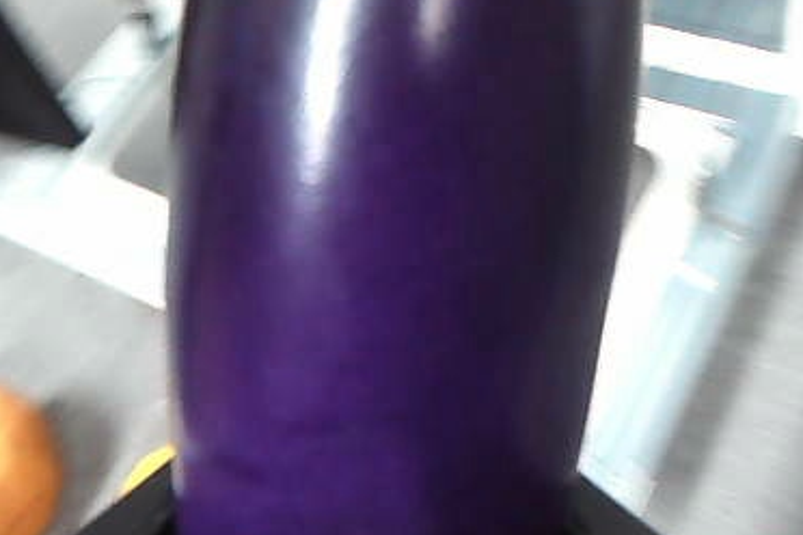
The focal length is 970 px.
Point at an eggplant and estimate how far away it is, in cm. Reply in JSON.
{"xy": [406, 225], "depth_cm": 7.1}
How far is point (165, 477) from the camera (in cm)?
10.9
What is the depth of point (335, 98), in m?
0.07
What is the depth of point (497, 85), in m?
0.07
